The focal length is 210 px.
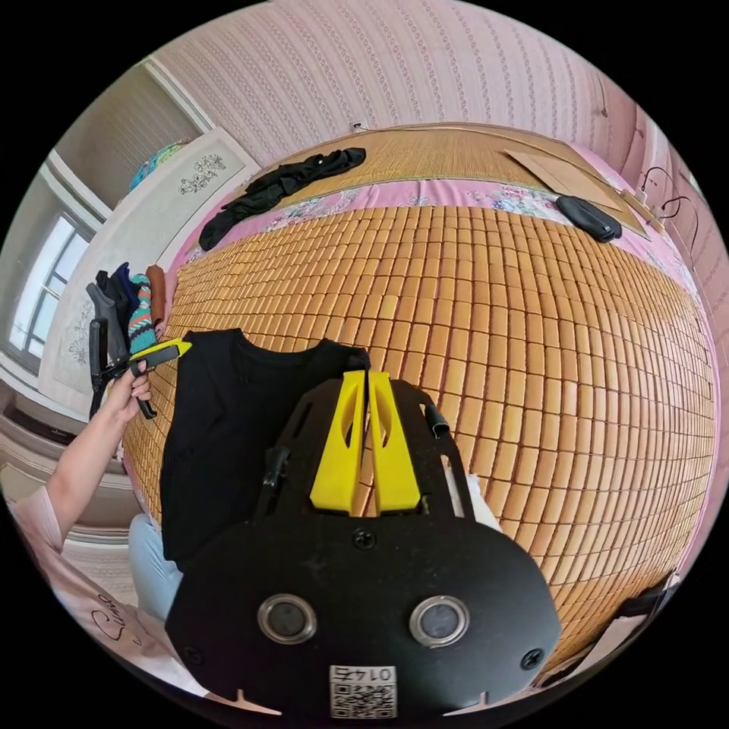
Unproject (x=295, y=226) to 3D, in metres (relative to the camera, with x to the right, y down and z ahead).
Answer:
(-0.179, -0.364, 0.454)

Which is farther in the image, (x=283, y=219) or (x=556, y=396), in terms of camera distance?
(x=283, y=219)

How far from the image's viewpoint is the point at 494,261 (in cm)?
26.1

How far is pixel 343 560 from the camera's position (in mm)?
38

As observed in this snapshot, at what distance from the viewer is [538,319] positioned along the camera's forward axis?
0.217m

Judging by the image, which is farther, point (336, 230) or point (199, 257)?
point (199, 257)

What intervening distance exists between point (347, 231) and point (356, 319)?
0.717ft

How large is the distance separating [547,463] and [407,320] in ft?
0.789

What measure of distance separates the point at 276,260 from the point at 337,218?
167 mm

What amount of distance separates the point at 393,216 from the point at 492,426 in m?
0.403

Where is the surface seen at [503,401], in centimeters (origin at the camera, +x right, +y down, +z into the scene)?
(15.2, 3.5, 20.5)

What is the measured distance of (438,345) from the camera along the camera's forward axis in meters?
0.247

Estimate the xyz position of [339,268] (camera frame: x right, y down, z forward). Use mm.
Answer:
(-45, -174, 341)

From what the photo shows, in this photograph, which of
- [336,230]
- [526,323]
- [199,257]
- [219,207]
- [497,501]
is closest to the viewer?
[497,501]

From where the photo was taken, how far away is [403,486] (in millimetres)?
61

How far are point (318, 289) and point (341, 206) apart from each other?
0.280m

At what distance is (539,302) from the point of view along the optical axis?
0.222 m

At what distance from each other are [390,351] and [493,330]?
0.432ft

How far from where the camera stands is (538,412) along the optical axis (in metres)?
0.187

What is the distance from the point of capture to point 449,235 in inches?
11.78

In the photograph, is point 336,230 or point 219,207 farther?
point 219,207

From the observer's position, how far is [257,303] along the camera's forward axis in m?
0.382

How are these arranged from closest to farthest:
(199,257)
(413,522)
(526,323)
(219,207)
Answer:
(413,522) → (526,323) → (199,257) → (219,207)
